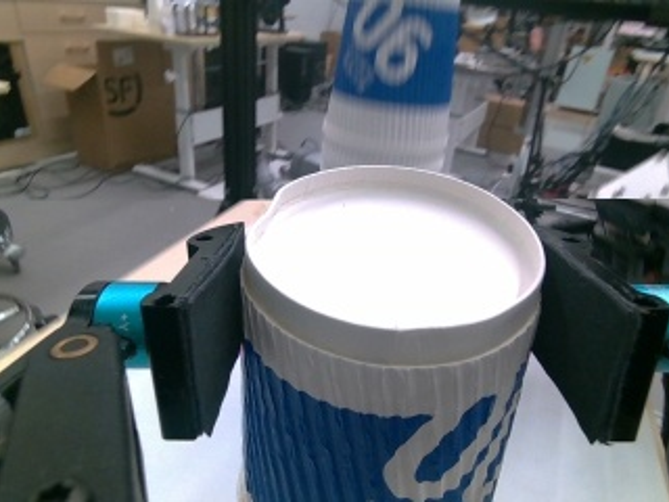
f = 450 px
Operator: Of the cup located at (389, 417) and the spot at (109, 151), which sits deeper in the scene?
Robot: The spot at (109, 151)
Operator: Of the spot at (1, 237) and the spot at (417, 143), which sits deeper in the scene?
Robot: The spot at (1, 237)
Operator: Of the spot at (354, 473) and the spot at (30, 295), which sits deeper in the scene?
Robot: The spot at (30, 295)
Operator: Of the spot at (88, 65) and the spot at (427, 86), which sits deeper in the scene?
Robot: The spot at (88, 65)
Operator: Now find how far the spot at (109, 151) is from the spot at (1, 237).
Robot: 142.5 cm
